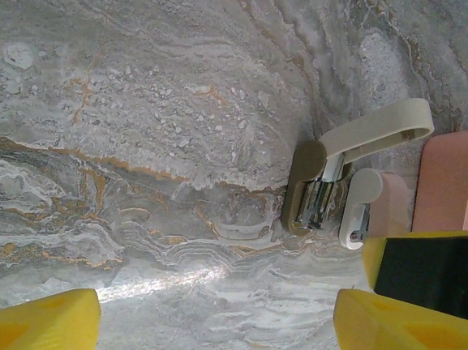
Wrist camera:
Prompt: how far sideways is the stapler at (323, 160) from the tool tip
Answer in meters. Digits only. Positive means right.
Response: +0.064

Prompt: How much distance separates the camera from the stapler at (323, 160)? Answer in meters. Digits only.
Response: 0.191

